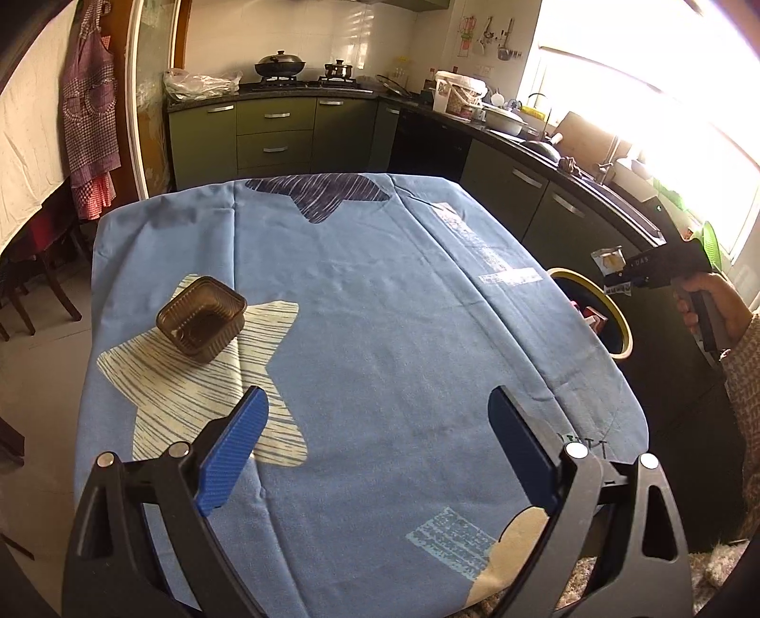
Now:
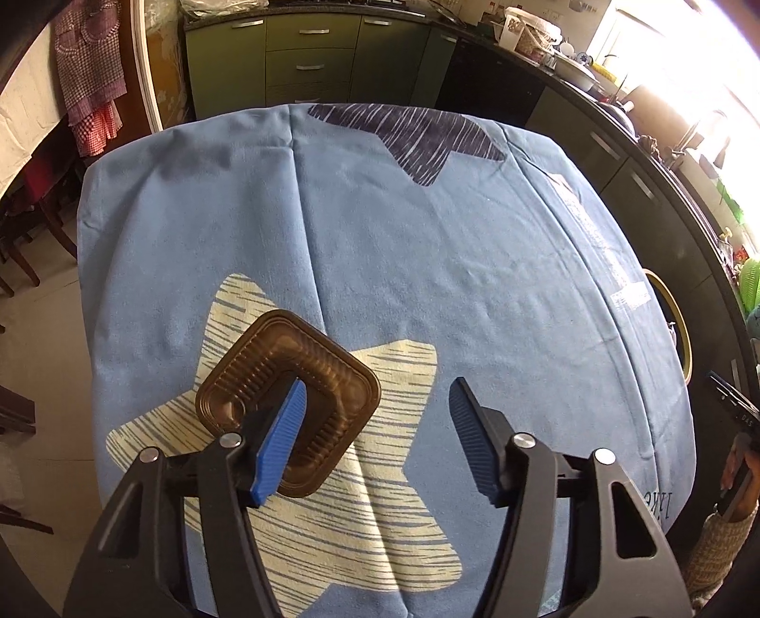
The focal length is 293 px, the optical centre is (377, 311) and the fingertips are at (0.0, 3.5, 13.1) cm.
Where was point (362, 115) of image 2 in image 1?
[280, 183]
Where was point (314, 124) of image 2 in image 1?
[248, 192]
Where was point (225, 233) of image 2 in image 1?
[189, 255]
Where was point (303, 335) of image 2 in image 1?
[216, 288]
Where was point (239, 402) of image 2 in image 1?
[180, 330]
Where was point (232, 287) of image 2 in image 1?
[189, 280]
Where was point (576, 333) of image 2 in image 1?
[428, 299]
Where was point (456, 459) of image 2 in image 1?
[305, 366]
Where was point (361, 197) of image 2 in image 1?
[271, 233]
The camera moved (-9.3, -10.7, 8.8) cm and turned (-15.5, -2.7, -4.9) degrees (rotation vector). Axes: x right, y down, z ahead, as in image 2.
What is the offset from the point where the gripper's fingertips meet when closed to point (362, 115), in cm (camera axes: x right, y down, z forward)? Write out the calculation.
In image 1: (280, 183)
Lens distortion: too large to triangulate
Depth by eye ≈ 25.4 cm
Right of the camera ≈ -1.5 cm
Down from the camera ≈ -20.4 cm
Offset = (right, down, depth) − fingertips = (-1.5, -20.4, 25.4) − (0.0, 3.5, 13.1) = (-1.5, -23.9, 12.3) cm
Between the fingers? no
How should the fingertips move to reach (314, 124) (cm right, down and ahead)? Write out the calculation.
In image 1: (248, 192)
Lens distortion: too large to triangulate
Depth by eye ≈ 24.1 cm
Right of the camera ≈ -6.2 cm
Down from the camera ≈ -18.5 cm
Offset = (right, down, depth) − fingertips = (-6.2, -18.5, 24.1) − (0.0, 3.5, 13.1) = (-6.2, -22.0, 11.0) cm
Between the fingers? no
